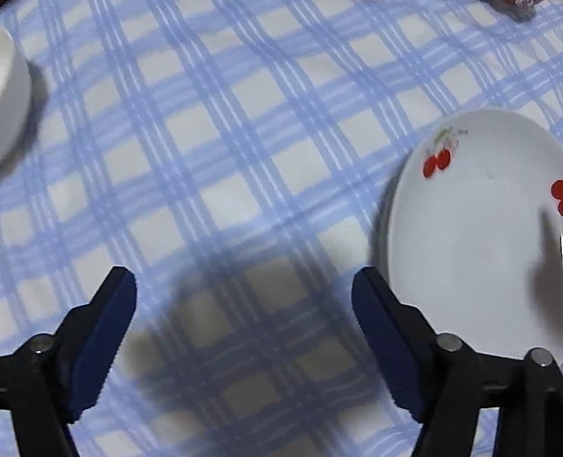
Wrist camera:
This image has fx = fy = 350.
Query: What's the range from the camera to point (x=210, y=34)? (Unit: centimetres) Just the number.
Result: 23.4
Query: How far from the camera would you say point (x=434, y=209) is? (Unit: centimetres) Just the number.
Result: 21.6
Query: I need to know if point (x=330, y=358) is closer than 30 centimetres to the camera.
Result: yes
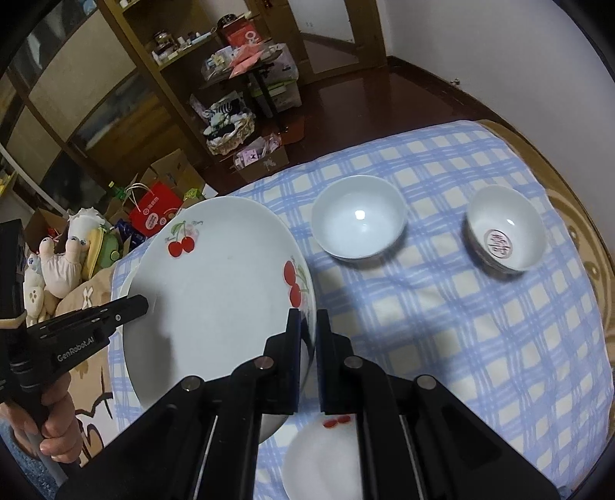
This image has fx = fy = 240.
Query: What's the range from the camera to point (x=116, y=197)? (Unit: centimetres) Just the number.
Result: 93.2
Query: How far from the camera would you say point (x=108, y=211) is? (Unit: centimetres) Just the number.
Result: 90.3
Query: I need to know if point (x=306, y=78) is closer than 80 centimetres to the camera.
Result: no
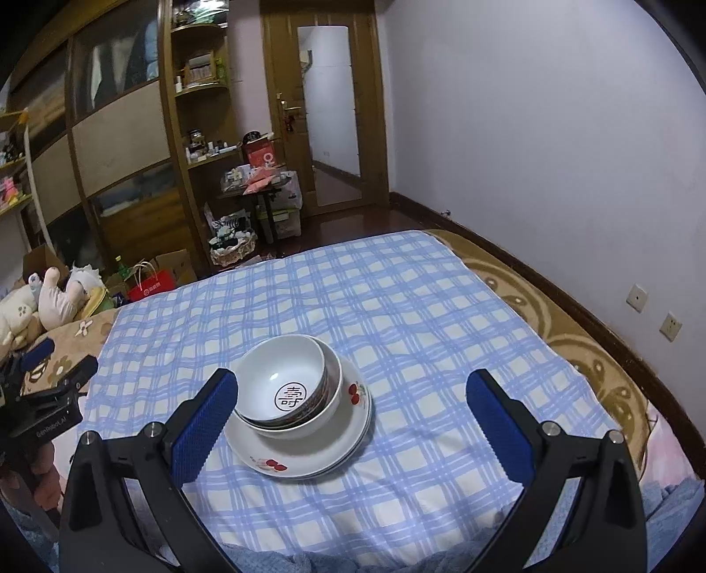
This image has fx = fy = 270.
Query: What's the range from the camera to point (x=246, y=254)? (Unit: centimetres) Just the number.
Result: 146.5
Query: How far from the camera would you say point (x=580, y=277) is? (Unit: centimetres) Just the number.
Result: 88.3
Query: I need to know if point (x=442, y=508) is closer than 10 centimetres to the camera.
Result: no
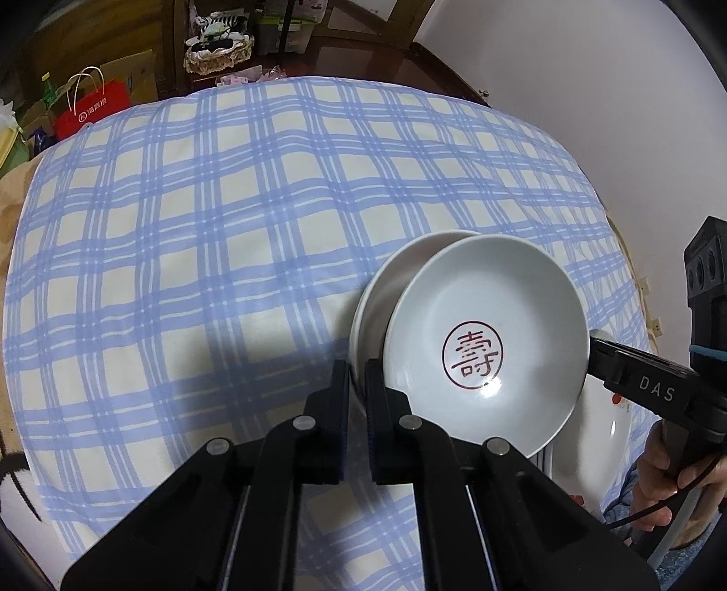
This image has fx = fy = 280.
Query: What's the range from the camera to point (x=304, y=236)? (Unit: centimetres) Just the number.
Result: 17.8
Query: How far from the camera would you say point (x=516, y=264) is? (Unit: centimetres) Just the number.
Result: 14.3
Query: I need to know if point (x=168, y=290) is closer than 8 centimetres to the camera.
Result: no
